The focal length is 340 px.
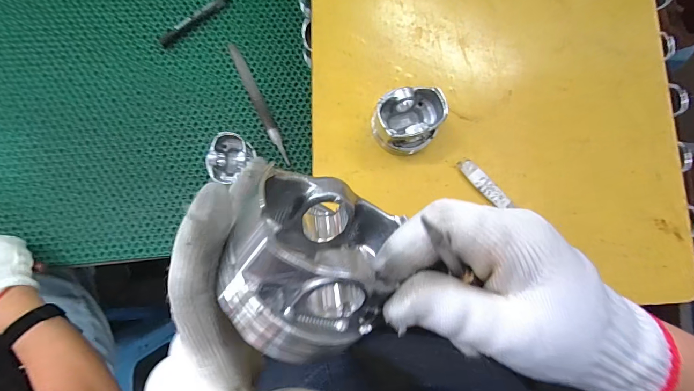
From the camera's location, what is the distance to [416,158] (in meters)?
0.440

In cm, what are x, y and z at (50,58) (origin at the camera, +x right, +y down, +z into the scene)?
(-50.1, -23.2, 57.7)

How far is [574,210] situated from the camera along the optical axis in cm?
45.0

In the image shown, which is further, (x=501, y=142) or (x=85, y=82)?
(x=85, y=82)

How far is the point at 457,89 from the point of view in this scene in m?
0.450

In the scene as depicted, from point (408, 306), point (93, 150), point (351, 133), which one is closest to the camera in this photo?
point (408, 306)

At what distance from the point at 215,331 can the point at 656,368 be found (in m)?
0.196

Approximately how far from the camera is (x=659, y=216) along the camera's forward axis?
0.453m

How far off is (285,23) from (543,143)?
47.5 centimetres

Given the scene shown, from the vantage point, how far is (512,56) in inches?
18.27

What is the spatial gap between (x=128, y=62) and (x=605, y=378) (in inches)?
28.56

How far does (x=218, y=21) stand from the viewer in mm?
605

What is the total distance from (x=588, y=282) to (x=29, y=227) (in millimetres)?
737

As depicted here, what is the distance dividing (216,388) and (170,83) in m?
0.579

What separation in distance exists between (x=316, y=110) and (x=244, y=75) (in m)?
0.248

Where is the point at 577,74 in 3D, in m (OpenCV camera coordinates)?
(0.315, -0.165, 0.466)

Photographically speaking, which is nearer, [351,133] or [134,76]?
[351,133]

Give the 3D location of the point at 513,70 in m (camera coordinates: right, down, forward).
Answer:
(0.224, -0.169, 0.460)

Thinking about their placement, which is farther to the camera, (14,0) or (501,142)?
(14,0)

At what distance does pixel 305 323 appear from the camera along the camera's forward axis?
0.450 feet

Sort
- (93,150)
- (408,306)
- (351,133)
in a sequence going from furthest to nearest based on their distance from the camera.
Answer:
(93,150) → (351,133) → (408,306)

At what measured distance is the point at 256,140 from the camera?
589 mm

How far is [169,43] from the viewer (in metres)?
0.596
